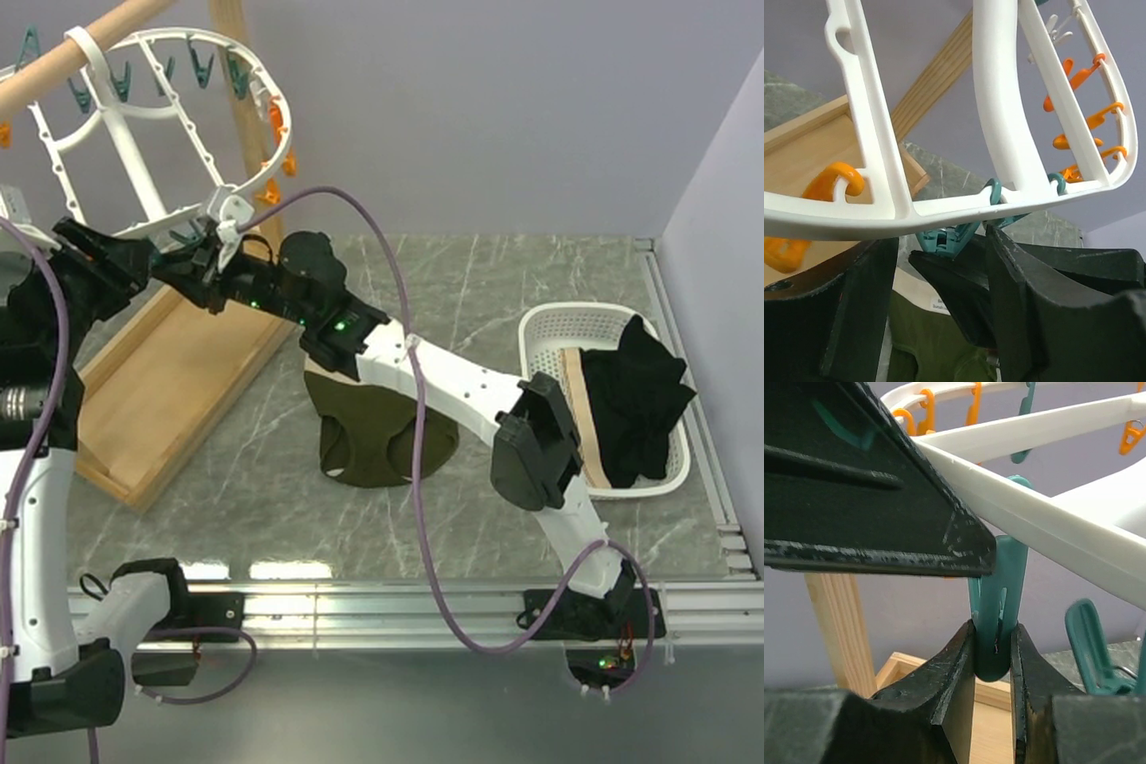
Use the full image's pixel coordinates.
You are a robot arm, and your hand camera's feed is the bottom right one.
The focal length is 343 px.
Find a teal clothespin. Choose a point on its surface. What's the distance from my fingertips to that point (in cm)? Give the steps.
Where the fingertips would meet: pixel (993, 631), depth ≈ 14.9 cm
Teal clothespin: pixel (999, 591), depth ≈ 11.9 cm
Forward = object depth - fingertip depth = 11.9 - 14.9 = -3.0 cm
Right of the fingertips ≈ 0.3 cm
Down from the fingertips ≈ -1.8 cm
Straight-line distance = √(forward² + right² + down²) = √((-3.0)² + 0.3² + (-1.8)²) = 3.5 cm
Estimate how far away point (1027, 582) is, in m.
0.567
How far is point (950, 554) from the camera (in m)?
0.100
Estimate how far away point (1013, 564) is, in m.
0.113
